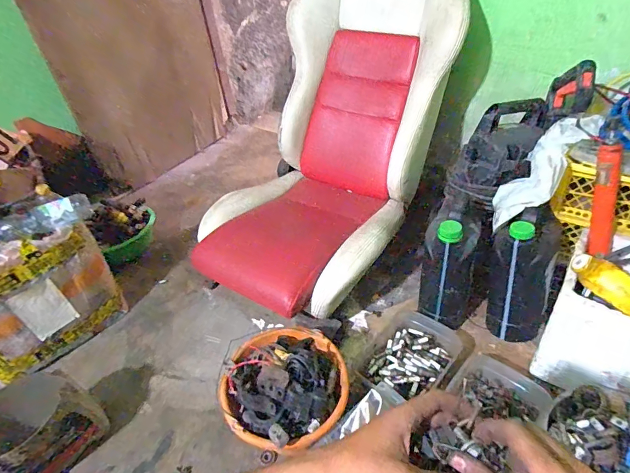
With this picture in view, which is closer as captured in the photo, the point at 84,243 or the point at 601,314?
the point at 601,314

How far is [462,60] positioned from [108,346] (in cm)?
128.4

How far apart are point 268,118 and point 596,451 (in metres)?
2.065

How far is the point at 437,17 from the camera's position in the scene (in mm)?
945

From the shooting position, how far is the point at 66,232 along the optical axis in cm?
90.1

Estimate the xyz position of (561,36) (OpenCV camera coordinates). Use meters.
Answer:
(0.603, -0.488, 0.934)

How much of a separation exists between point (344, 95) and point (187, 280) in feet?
2.418

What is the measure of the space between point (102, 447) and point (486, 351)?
895mm

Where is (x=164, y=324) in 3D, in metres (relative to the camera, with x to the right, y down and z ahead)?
(-0.433, 0.252, 1.104)

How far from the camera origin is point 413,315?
964 millimetres

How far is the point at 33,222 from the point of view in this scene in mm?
891

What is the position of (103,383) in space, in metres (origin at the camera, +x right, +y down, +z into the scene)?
(-0.512, 0.357, 0.927)

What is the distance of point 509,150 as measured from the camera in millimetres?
898

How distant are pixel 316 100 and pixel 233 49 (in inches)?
38.26

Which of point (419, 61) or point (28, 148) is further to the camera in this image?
point (28, 148)

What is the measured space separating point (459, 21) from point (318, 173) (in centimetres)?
57.2

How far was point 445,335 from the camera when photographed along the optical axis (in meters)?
0.934

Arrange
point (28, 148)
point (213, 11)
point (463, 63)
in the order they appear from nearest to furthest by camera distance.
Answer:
point (463, 63)
point (28, 148)
point (213, 11)

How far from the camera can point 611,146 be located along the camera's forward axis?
2.284ft

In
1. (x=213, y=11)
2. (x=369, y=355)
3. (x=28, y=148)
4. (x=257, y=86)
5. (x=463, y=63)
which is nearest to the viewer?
(x=369, y=355)

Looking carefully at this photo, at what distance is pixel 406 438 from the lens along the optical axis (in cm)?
31.5

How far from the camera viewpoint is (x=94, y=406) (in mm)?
793

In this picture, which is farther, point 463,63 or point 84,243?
point 463,63
